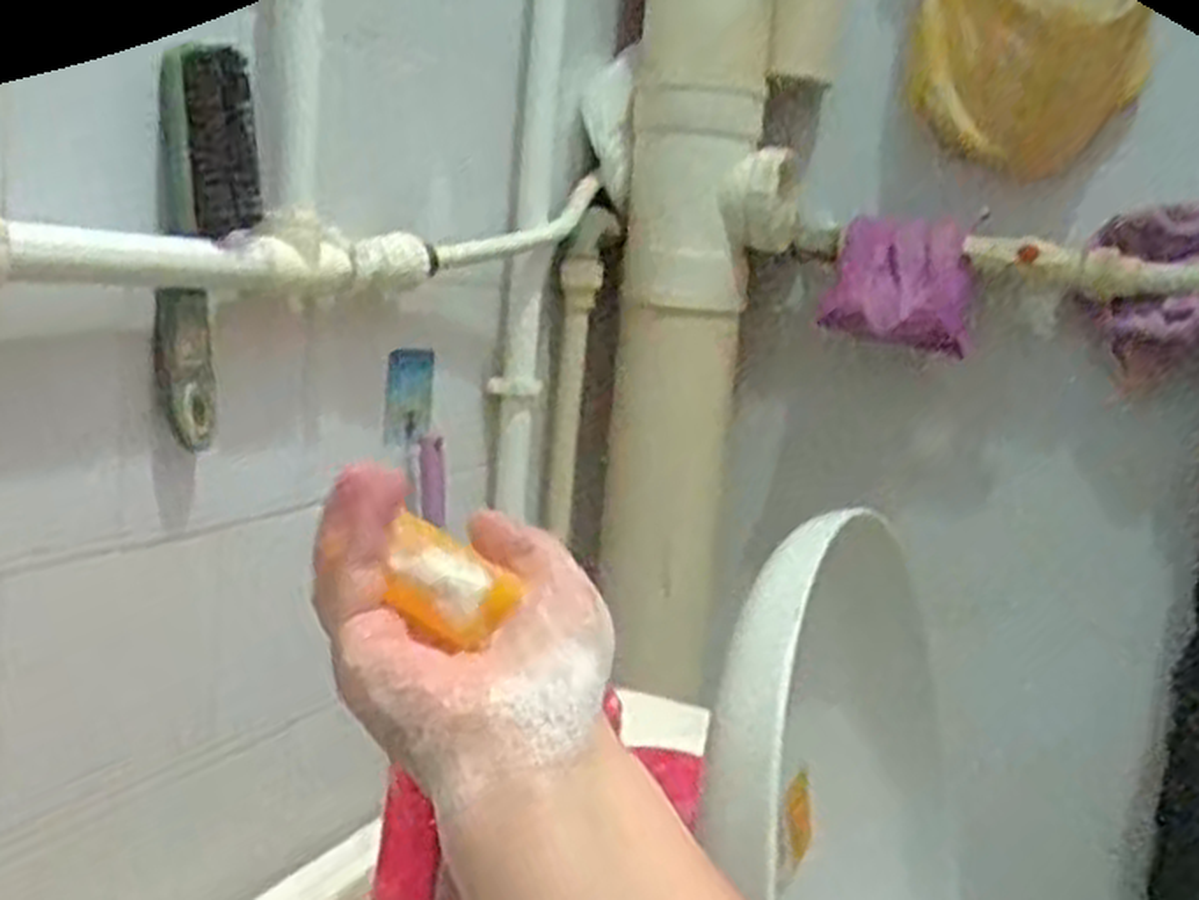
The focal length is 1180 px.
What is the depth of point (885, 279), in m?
1.06
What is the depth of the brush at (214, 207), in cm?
62.9
